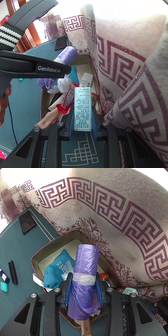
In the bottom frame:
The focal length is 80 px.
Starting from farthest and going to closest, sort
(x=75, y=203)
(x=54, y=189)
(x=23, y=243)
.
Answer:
(x=23, y=243), (x=75, y=203), (x=54, y=189)

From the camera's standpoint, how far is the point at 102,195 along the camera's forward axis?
0.261ft

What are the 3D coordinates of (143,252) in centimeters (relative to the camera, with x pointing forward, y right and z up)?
(8.9, 8.4, -0.1)

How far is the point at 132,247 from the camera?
10.5cm

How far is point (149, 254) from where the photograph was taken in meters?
0.08

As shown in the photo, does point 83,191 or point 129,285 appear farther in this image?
point 129,285

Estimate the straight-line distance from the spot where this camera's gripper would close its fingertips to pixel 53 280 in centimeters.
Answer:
8.3

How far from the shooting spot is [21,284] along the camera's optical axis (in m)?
0.21

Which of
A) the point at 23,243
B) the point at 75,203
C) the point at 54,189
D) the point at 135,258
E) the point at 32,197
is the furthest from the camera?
the point at 23,243

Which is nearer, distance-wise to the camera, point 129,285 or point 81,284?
point 81,284

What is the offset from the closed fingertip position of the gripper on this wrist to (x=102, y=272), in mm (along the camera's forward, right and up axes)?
(121, 62, -30)

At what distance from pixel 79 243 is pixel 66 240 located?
4.9cm

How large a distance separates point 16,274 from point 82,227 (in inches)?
12.03

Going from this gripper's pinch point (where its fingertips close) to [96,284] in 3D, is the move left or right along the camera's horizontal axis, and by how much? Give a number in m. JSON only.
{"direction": "right", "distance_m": 0.018}

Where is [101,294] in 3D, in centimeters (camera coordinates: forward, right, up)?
(7.2, 1.8, -4.3)

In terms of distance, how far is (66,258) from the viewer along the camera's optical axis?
0.722 feet

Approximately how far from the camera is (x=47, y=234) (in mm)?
290

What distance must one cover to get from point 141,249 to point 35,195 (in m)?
0.38

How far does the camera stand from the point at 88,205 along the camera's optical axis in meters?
0.12

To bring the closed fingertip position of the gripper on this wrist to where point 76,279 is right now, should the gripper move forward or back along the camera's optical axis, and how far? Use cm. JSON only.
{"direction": "back", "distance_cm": 3.5}

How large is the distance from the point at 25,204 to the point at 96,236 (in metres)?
0.48

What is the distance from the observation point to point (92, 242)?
220mm

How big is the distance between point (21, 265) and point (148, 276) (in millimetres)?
380

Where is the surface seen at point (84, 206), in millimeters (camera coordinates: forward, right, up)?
(126, 2, 82)

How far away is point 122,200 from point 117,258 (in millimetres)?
125

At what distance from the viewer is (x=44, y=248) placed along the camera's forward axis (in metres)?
0.21

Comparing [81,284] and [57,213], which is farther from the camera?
[57,213]
